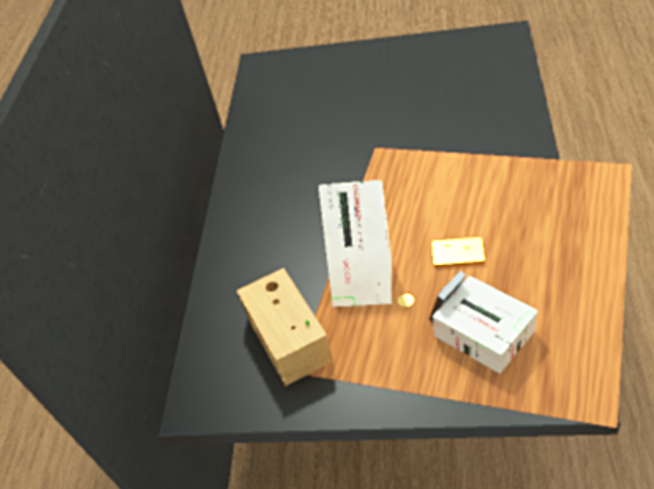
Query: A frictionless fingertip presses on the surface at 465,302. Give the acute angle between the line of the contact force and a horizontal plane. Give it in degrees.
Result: 90 degrees.
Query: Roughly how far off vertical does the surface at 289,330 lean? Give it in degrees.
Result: 89 degrees.
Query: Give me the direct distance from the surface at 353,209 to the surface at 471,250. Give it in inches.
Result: 7.9 inches.
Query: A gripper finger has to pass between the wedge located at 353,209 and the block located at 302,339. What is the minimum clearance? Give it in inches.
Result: 1.7 inches.
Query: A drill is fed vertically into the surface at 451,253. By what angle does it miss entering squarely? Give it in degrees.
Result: 0 degrees.
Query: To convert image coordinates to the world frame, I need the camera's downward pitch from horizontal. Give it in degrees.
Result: 46 degrees.
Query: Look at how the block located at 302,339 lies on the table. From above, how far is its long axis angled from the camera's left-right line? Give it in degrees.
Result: 63 degrees.
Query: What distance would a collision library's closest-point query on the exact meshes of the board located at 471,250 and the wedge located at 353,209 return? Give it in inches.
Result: 2.5 inches.
